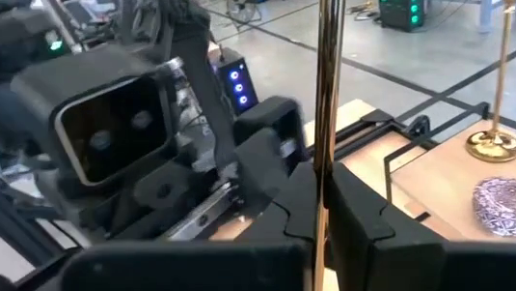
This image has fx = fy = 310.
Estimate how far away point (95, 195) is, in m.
0.124
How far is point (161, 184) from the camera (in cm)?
14.1
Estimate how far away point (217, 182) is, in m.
0.162
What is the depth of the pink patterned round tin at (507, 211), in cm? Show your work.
Actual size ≈ 6.3 cm
Edge pixels: (507, 178), (507, 235)
Size in pixels = 235 − 178 = 57 px
Depth = focal length × actual size ÷ size in pixels = 310 × 6.3 ÷ 57 = 34.3 cm
